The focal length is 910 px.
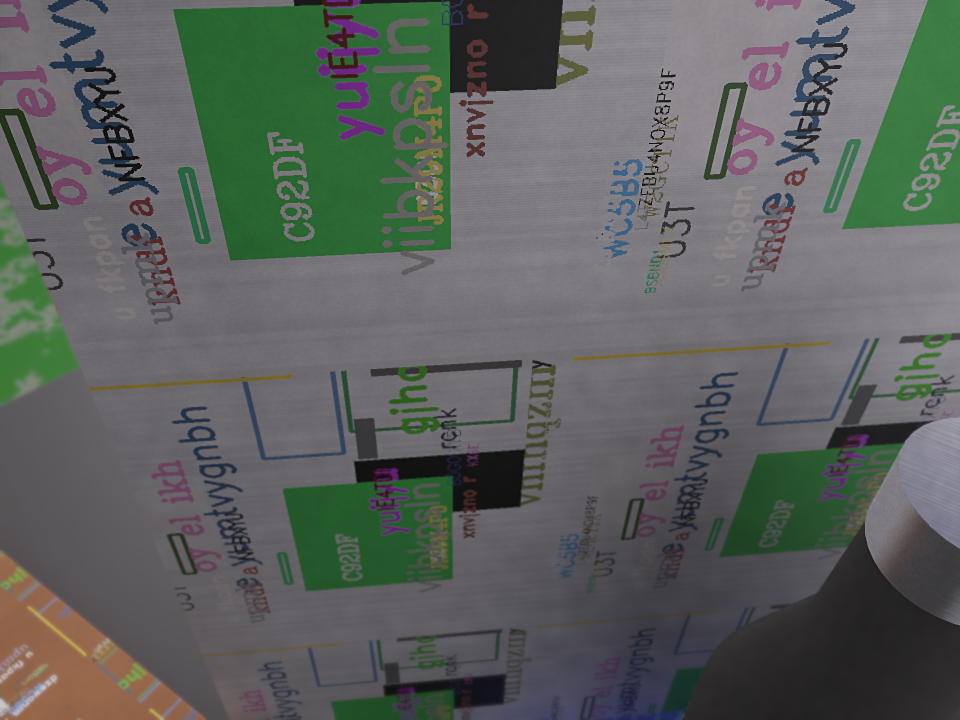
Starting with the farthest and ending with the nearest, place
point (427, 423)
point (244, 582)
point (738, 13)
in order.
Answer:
point (244, 582)
point (427, 423)
point (738, 13)

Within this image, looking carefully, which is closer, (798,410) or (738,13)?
(738,13)

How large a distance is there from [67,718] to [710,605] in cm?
22.0

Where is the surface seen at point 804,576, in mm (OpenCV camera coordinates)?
(102, 68, 287)

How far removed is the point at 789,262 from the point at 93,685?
0.898ft

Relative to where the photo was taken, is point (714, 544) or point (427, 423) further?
point (714, 544)

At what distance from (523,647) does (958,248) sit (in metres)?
0.18

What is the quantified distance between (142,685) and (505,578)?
0.475 feet

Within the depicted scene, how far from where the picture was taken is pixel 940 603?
0.473 ft

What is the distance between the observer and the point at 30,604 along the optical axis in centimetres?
34.1

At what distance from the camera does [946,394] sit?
0.748 ft

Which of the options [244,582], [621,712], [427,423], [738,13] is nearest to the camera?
[738,13]

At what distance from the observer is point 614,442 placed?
22.8cm

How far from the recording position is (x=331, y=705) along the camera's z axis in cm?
31.7

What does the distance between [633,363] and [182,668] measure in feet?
0.83

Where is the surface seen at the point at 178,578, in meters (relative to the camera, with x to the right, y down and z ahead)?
(-0.083, 0.060, 0.251)

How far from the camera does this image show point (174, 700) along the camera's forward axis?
0.32 m

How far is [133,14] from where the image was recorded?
14.0 cm

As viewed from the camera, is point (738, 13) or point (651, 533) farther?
point (651, 533)

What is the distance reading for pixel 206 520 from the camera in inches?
9.19

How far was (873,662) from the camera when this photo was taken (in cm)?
16.2

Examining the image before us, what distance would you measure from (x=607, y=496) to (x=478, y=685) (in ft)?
0.37

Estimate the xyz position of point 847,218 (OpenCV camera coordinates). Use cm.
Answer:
(7.4, -2.9, 18.4)
